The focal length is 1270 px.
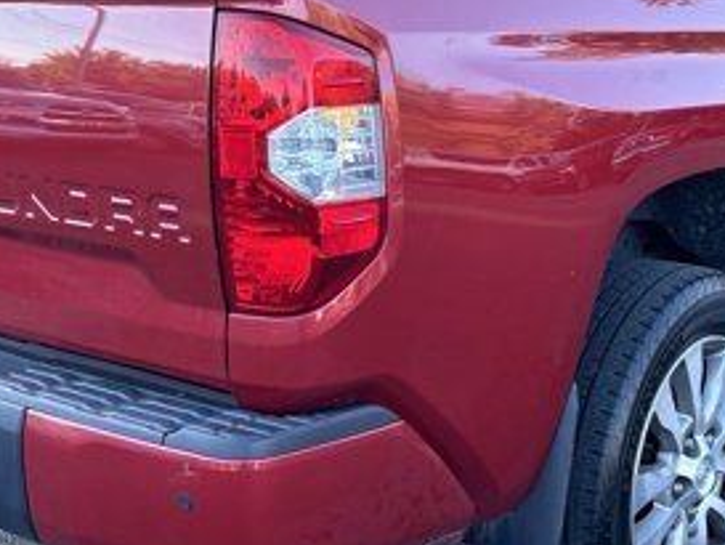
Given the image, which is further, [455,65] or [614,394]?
[614,394]

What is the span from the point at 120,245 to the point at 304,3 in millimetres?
488

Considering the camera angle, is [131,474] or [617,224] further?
[617,224]

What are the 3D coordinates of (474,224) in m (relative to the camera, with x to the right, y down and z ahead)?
(0.17, -0.07, 1.98)

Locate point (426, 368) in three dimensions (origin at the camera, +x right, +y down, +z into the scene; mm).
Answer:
(99, 145, 1975)

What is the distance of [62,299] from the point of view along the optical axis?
210 cm

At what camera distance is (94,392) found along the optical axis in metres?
2.02

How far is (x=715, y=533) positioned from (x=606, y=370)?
583 millimetres

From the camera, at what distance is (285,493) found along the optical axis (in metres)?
1.82

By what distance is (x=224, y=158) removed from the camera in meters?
1.82

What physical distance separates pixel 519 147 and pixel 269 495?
2.18 ft

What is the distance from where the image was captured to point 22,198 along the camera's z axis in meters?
2.12

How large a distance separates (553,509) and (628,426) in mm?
214

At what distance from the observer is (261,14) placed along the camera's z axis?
179 centimetres

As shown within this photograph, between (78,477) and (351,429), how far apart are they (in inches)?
15.9

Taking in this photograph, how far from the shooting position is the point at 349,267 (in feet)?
6.11

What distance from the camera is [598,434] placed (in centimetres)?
230

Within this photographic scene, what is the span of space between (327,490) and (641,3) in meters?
1.08

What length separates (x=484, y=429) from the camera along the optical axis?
2082mm

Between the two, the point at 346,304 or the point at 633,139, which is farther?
the point at 633,139

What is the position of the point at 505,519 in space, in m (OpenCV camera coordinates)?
(0.25, 0.43, 2.29)
